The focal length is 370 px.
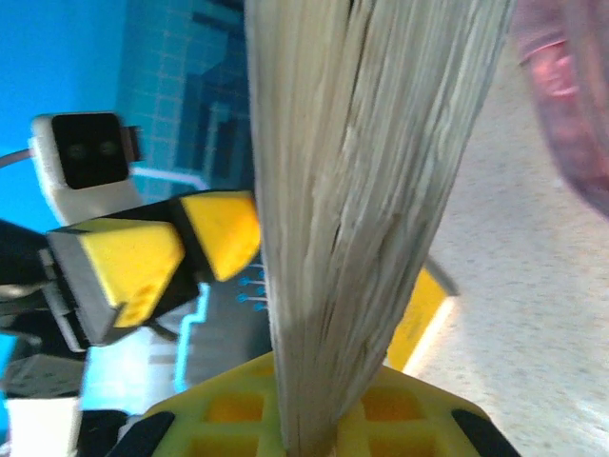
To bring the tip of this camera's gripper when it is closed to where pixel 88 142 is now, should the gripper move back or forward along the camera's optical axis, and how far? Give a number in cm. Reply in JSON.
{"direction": "forward", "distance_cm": 11.8}

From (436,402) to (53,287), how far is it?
20.2cm

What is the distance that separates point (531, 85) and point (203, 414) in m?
0.369

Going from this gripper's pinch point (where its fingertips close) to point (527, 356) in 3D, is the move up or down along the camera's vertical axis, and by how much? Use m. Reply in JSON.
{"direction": "down", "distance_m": 0.077}

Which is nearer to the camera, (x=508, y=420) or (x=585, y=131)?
(x=585, y=131)

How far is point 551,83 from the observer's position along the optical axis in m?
0.304

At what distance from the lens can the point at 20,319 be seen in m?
0.262

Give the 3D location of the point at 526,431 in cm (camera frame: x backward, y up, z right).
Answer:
(-32.4, -17.5, 19.4)

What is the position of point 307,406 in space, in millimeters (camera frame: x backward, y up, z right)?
(-61, -29, 0)

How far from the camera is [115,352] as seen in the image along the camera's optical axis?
71.4cm

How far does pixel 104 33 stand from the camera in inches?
24.74

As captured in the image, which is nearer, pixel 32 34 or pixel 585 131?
pixel 585 131

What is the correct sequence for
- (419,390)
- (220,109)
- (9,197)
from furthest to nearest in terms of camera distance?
1. (220,109)
2. (9,197)
3. (419,390)

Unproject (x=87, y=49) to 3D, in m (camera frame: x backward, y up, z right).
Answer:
(-0.621, 0.307, -0.369)

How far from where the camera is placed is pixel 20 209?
0.546 metres

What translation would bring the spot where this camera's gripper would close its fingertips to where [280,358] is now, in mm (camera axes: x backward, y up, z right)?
(34, 14, -5)

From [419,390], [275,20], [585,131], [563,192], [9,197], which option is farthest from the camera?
[9,197]

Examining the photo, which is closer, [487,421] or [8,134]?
[487,421]

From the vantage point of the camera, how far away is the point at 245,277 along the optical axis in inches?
31.13

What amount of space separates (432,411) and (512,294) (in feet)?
1.104

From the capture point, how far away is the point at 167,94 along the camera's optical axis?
26.83 inches

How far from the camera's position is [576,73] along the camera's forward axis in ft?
0.910

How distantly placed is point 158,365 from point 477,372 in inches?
24.10

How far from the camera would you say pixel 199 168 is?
2.376 ft

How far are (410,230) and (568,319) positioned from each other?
32.2 centimetres

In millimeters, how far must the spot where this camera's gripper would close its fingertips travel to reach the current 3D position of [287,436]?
32

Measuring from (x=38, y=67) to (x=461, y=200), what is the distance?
656 millimetres
